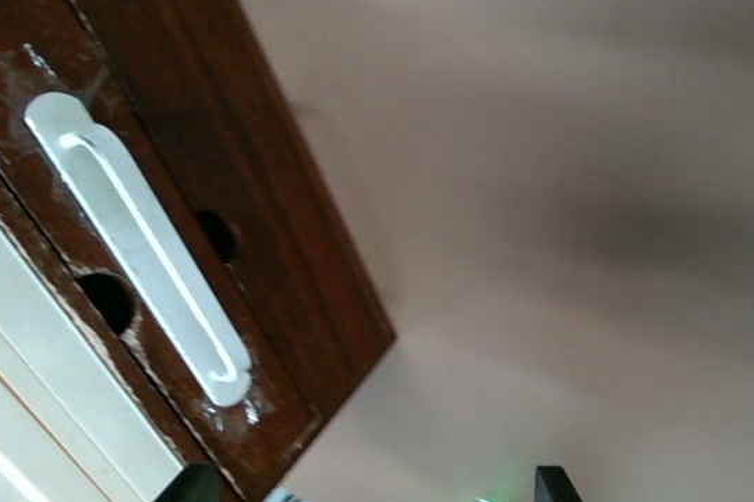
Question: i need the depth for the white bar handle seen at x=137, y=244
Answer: Roughly 31.3 centimeters.

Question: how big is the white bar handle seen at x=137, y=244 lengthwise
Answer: Roughly 21.3 centimeters.

